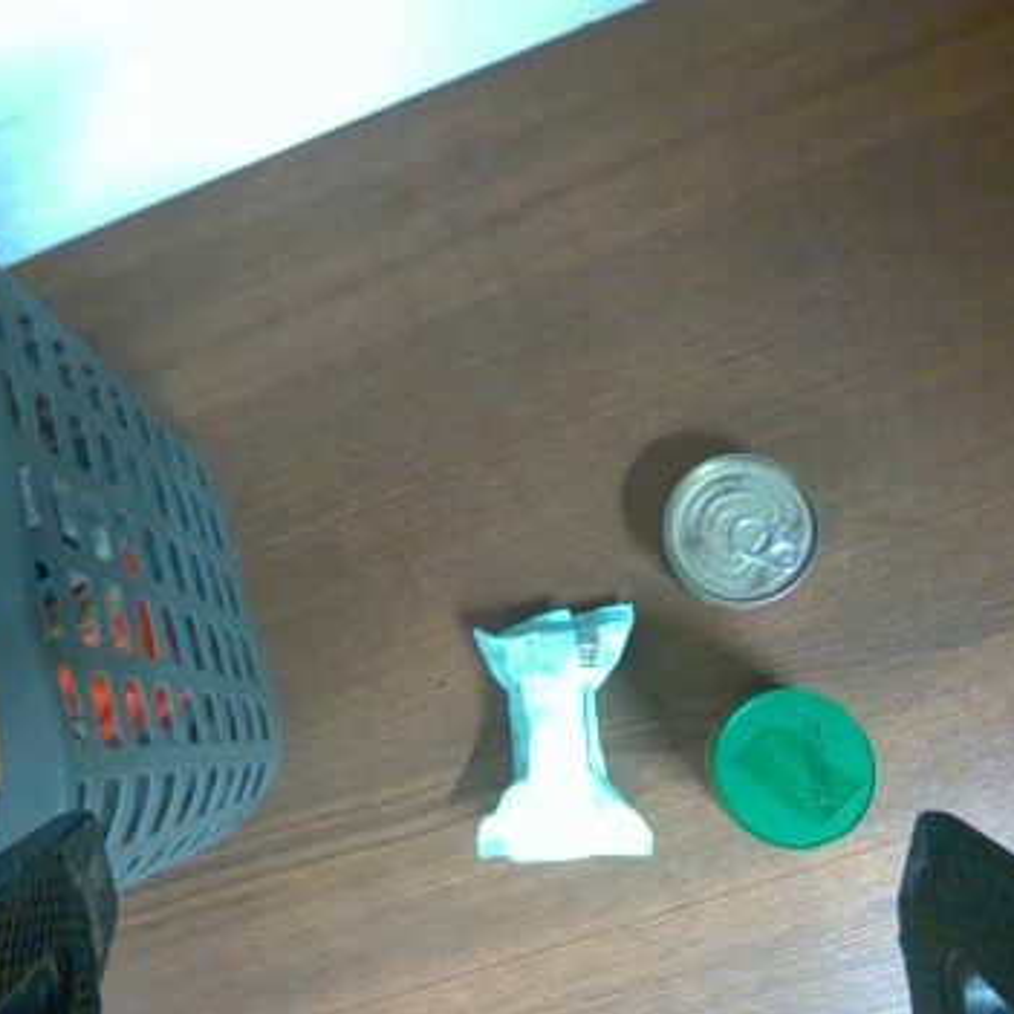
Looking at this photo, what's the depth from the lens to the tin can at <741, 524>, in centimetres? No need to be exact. 46 cm
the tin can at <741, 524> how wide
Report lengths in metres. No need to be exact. 0.07 m
